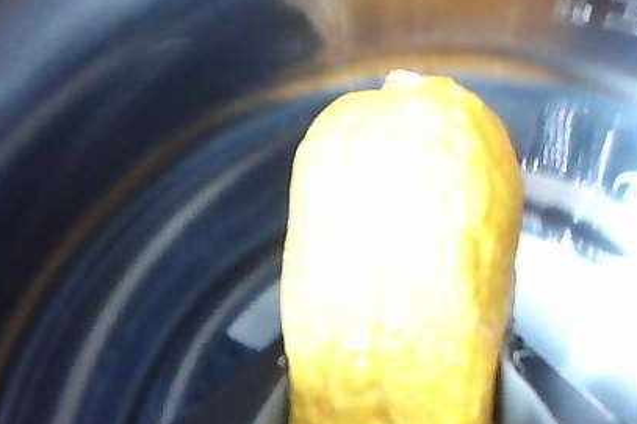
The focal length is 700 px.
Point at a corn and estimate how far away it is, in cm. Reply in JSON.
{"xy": [401, 341], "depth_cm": 10.0}
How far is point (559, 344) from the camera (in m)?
0.145
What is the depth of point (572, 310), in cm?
14.3
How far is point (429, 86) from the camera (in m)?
0.111
